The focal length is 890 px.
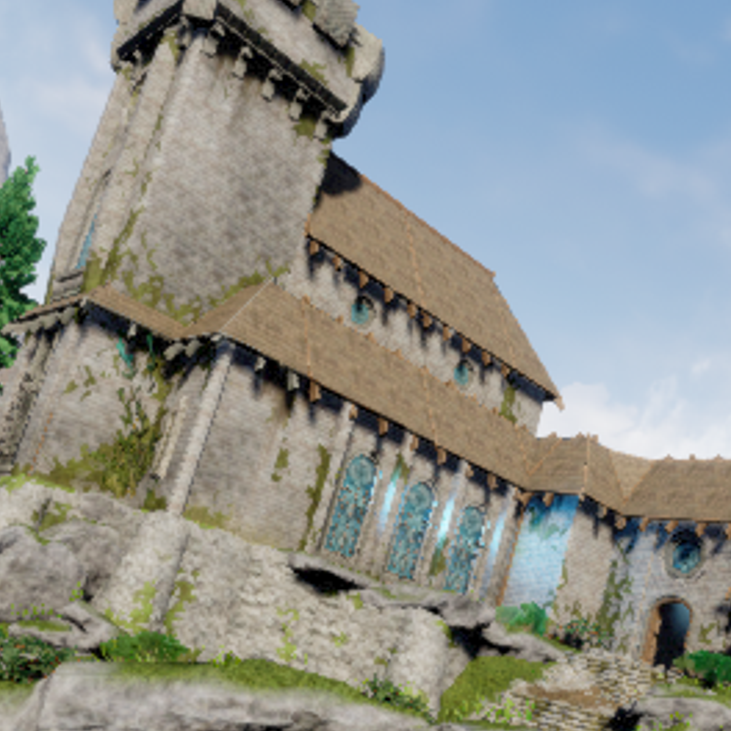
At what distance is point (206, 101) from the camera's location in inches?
1305

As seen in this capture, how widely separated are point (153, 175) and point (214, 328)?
5.83 m

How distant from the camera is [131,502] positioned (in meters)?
29.7

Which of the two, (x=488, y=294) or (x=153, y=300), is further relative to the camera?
(x=488, y=294)

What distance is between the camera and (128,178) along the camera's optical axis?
1272 inches

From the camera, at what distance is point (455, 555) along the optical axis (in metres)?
34.5

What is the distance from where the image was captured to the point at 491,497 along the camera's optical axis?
118ft

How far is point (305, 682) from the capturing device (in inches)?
670

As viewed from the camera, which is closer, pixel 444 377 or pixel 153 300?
pixel 153 300

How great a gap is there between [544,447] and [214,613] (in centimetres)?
1782

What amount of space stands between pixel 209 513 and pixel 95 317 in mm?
7203

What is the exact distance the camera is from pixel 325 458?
31.0 metres

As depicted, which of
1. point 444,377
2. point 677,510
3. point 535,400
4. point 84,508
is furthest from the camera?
point 535,400

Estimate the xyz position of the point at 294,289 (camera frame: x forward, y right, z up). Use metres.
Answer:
(34.57, -2.42, 2.56)

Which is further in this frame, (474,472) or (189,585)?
(474,472)

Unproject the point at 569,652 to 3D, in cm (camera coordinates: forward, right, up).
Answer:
(3082, 753, -1060)

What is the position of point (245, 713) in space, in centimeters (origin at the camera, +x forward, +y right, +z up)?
(1609, -222, -652)

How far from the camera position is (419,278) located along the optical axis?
39054 mm

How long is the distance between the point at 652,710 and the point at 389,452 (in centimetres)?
1384

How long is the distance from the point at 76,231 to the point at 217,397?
32.6 ft

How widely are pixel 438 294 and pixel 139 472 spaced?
1579cm

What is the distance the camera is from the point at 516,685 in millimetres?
27505

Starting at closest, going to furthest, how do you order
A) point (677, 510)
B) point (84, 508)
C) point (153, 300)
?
point (84, 508) → point (153, 300) → point (677, 510)
